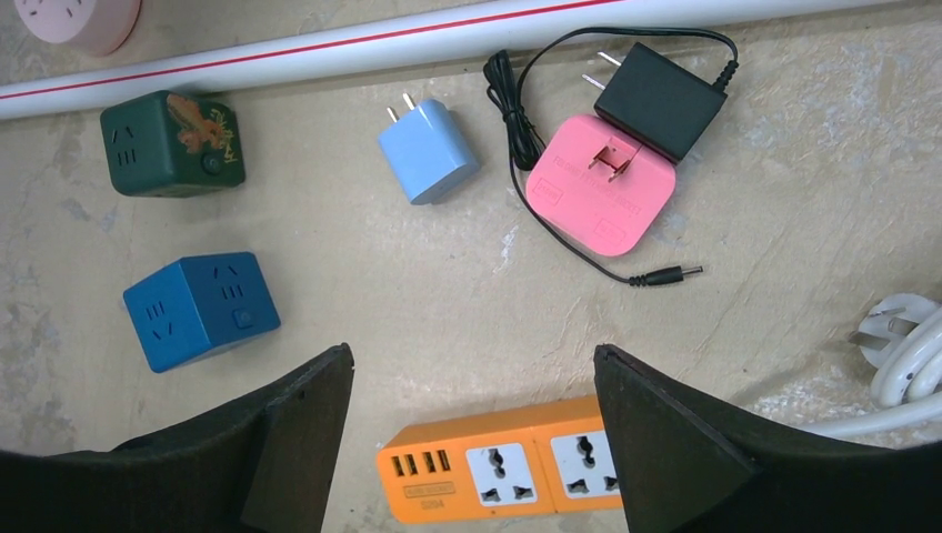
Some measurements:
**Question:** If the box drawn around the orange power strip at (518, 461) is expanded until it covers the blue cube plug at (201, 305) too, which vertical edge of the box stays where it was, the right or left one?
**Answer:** Right

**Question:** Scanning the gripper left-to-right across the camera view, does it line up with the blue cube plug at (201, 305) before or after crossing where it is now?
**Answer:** Before

